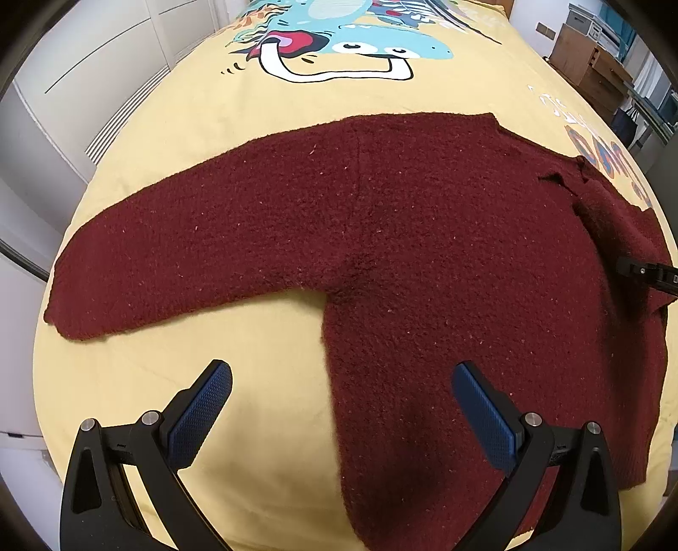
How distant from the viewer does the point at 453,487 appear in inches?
4.82

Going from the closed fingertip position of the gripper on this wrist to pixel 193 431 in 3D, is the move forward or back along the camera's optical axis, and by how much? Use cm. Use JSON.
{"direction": "back", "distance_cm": 6.1}

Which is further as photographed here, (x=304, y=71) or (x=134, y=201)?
(x=304, y=71)

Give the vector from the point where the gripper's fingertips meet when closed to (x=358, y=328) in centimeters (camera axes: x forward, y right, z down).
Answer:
(2.6, 1.0, -0.9)

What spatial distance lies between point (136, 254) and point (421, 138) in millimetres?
274

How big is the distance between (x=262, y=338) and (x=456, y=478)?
0.159 meters

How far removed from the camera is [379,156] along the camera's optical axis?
19.4 centimetres

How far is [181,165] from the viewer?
0.228 metres

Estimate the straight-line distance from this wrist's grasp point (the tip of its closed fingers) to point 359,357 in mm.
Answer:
24

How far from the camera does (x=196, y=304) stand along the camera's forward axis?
0.165 meters

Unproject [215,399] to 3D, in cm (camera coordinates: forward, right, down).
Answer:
(9.2, -5.2, 4.7)

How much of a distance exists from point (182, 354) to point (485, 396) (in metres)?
0.184

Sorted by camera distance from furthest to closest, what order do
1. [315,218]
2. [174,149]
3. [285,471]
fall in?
[174,149], [315,218], [285,471]

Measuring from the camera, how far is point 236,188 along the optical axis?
0.189m

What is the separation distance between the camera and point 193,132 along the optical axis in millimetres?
248

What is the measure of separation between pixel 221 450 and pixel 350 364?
0.108 m

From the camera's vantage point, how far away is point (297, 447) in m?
0.139

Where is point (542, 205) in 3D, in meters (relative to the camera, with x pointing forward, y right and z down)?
(0.184, 0.187, -0.074)

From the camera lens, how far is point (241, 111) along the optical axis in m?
0.254

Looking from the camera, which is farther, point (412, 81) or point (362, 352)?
point (412, 81)

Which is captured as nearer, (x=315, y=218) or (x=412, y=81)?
(x=315, y=218)

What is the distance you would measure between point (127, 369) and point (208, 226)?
0.456 ft

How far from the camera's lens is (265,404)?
148 mm

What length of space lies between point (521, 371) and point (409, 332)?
0.089 meters

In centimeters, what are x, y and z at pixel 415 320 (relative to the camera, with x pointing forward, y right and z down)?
(15.7, 4.5, 2.2)

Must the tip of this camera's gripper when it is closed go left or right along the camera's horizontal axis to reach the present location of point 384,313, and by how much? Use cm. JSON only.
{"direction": "right", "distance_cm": 2.6}

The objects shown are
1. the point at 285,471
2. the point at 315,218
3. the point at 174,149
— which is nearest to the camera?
the point at 285,471
